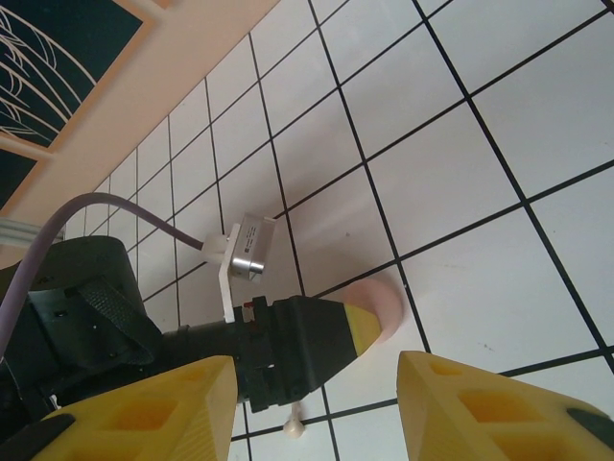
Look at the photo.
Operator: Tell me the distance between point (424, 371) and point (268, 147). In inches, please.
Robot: It's about 15.6 inches.
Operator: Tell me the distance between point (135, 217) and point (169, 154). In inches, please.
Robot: It's about 4.8 inches.
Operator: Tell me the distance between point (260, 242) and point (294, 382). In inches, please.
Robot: It's about 3.7 inches.
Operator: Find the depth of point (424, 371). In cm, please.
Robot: Somewhere near 7.7 centimeters.
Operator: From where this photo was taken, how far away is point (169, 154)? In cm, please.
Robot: Point (169, 154) sits about 59.7 centimeters away.
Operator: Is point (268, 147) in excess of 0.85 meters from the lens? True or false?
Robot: false
